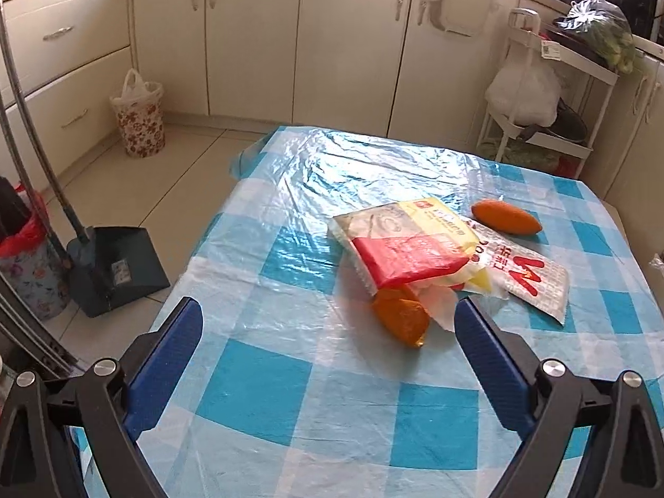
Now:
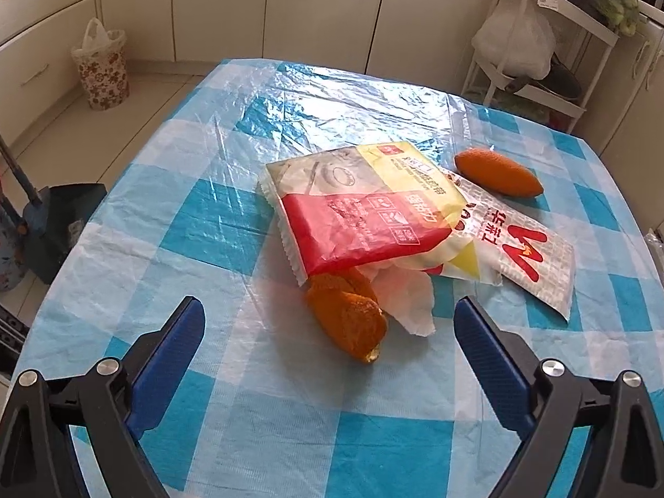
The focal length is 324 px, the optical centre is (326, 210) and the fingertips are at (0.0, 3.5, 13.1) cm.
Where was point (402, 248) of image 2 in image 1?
[437, 271]
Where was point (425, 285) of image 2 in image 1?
[452, 297]
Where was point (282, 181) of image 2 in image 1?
[349, 229]
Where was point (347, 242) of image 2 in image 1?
[401, 268]
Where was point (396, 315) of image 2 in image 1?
[434, 317]
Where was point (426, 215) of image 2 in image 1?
[451, 249]
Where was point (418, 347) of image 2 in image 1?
[450, 339]
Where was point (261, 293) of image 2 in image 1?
[340, 306]
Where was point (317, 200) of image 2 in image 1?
[377, 241]
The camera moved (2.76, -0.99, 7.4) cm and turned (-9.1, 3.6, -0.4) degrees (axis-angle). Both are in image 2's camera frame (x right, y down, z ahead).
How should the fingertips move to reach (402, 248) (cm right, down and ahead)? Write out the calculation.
In image 1: (437, 271)
Lens distortion: too large to triangulate
Depth by eye ≈ 14.7 cm
Right of the camera = (x − centre x) × depth ÷ focal length = (402 − 326) × 14.7 ÷ 324 = 3.4 cm
Down from the camera = (y − centre y) × depth ÷ focal length = (248 − 210) × 14.7 ÷ 324 = 1.7 cm
Offset = (right, down, depth) − fingertips = (3.4, 1.7, 14.7) − (0.0, 3.5, 13.1) = (3.4, -1.8, 1.6) cm
Between the fingers? no
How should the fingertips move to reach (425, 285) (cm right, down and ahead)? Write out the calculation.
In image 1: (452, 297)
Lens distortion: too large to triangulate
Depth by eye ≈ 16.2 cm
Right of the camera ≈ 5.2 cm
Down from the camera ≈ 4.0 cm
Offset = (right, down, depth) − fingertips = (5.2, 4.0, 16.2) − (0.0, 3.5, 13.1) = (5.2, 0.5, 3.1) cm
Between the fingers? no
